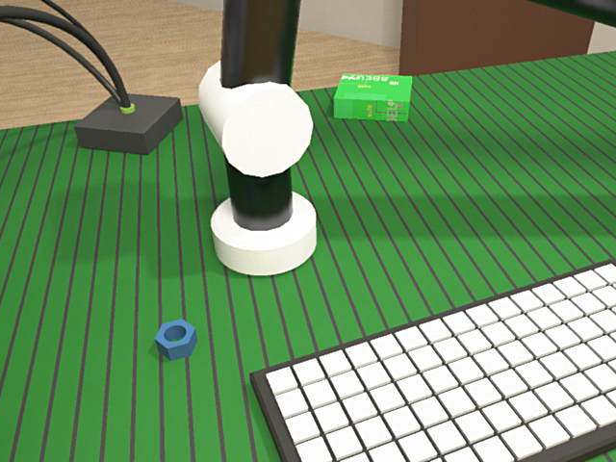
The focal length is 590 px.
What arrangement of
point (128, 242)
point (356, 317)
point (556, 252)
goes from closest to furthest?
point (356, 317) < point (556, 252) < point (128, 242)

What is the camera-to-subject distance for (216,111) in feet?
1.389

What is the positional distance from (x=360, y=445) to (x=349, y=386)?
0.139ft

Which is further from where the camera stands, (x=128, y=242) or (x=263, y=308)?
(x=128, y=242)

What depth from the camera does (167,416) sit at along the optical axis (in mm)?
388

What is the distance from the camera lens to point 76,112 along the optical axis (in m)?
2.719

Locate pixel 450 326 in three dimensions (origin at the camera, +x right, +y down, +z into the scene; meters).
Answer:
(0.100, 0.067, 0.420)

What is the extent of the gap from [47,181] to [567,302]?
1.699 feet

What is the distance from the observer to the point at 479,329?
0.421 m

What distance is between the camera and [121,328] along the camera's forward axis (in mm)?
453

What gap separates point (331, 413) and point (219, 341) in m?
0.113

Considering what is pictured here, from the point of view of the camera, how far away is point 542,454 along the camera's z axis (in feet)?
1.124

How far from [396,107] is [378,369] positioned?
0.392 meters

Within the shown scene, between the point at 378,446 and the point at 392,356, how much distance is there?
69 millimetres

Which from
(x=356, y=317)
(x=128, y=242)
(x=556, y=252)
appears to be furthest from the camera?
(x=128, y=242)

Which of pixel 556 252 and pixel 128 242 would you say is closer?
pixel 556 252

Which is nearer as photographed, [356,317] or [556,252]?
[356,317]

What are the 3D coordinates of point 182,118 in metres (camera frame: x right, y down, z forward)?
(-0.156, -0.139, 0.734)

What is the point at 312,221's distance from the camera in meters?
0.500

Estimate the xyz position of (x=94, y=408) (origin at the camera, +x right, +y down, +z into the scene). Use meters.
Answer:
(-0.143, 0.119, 0.394)

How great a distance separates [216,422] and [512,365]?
0.197 m

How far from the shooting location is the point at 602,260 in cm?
49.7

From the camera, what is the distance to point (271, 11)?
38.7 centimetres
